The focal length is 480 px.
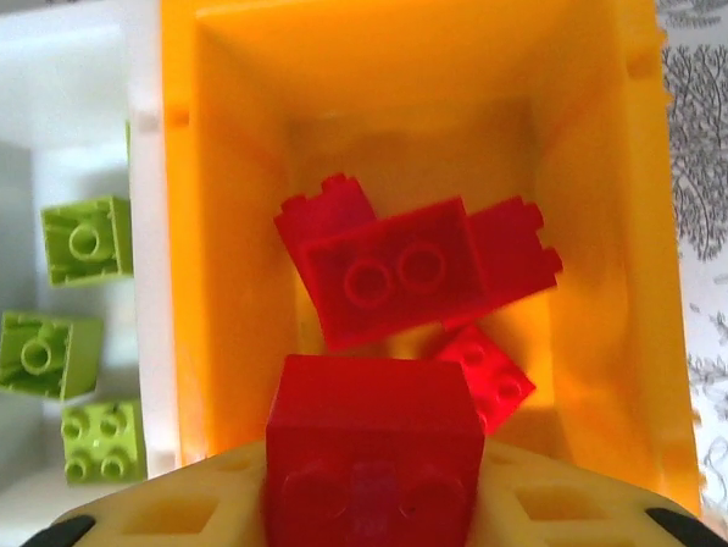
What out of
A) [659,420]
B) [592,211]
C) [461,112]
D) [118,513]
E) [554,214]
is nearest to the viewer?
[118,513]

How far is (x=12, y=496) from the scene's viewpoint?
0.184m

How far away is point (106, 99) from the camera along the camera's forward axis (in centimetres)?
16.4

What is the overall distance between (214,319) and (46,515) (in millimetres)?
115

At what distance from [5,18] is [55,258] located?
0.088 meters

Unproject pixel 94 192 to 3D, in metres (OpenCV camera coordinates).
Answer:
(-0.119, -0.036, 0.209)

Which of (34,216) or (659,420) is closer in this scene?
(659,420)

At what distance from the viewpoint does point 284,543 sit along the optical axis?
7.3cm

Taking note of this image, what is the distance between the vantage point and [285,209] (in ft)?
0.540

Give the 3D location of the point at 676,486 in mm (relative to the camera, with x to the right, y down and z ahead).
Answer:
(69, 47, 104)

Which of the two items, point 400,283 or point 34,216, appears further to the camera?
point 34,216

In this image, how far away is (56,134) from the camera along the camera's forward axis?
0.631 ft

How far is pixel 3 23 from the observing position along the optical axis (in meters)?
0.130

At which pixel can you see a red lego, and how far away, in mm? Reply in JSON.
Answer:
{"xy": [370, 449], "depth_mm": 68}

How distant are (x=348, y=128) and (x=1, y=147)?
5.73 inches

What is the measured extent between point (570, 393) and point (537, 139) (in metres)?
0.093

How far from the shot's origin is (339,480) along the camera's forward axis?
0.068m

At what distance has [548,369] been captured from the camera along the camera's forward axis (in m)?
0.180
